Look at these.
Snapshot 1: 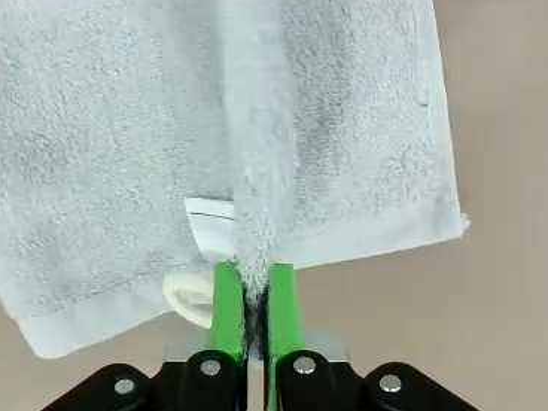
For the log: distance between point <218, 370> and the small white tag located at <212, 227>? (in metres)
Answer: Straight line: 0.101 metres.
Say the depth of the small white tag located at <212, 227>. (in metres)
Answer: 0.199 metres.
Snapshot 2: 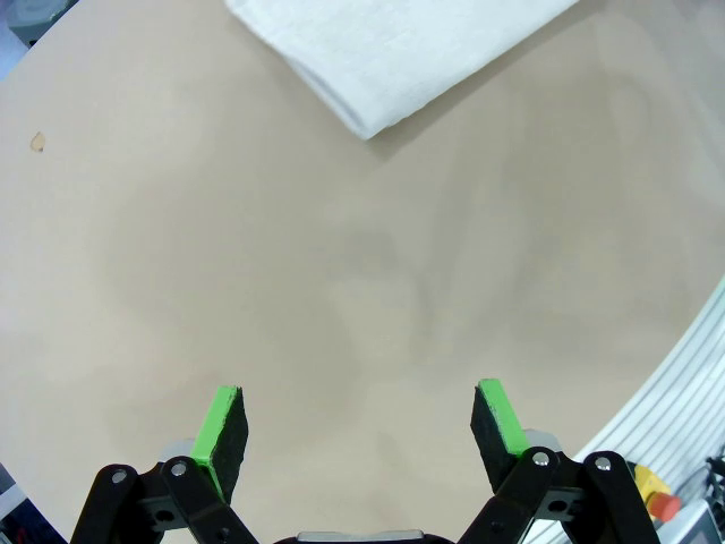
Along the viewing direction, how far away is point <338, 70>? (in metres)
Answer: Point <338, 70> sits about 0.266 metres away.
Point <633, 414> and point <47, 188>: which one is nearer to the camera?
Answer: I'd say point <47, 188>.
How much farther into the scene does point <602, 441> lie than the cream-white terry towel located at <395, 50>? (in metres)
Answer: About 0.178 metres further away.
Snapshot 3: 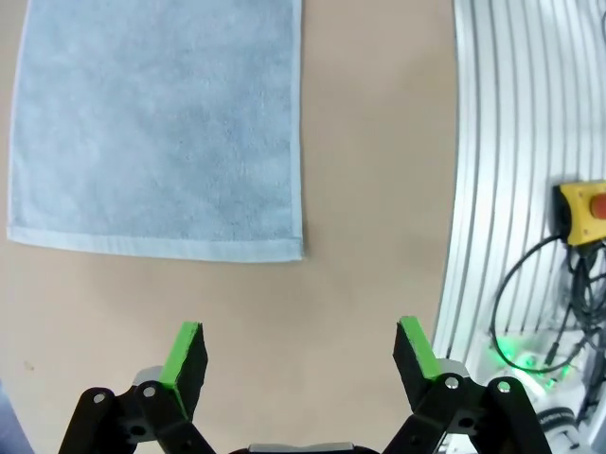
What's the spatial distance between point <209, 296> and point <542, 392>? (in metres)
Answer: About 0.441 metres apart.
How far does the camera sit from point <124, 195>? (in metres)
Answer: It's roughly 0.282 metres from the lens.
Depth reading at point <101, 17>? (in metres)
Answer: 0.250 metres, roughly.
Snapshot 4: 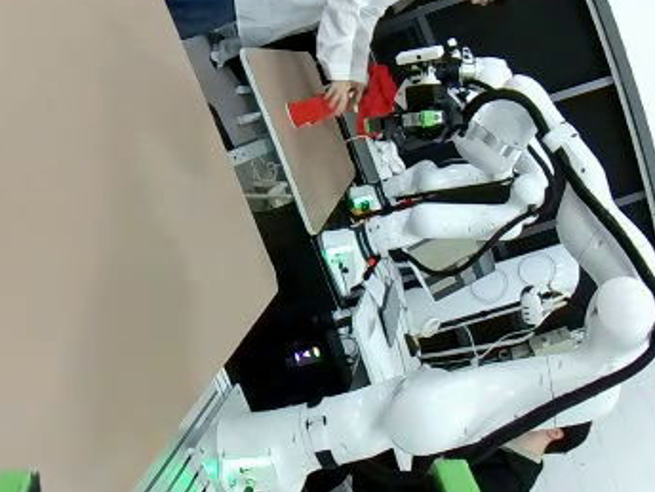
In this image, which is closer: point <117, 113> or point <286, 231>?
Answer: Point <117, 113>, I think.
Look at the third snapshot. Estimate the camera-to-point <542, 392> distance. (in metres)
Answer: It's roughly 0.346 metres from the lens.
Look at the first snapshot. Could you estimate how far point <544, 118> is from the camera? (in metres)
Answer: About 0.186 metres from the camera.
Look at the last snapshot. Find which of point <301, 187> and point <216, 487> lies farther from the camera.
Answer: Point <301, 187> lies farther out.
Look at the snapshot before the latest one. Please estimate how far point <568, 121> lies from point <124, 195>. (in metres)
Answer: Around 0.564 metres.
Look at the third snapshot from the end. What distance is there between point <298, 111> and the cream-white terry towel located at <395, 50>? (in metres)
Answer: About 0.086 metres, straight-line.
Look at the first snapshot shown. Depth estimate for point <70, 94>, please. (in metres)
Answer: Looks like 0.175 metres.
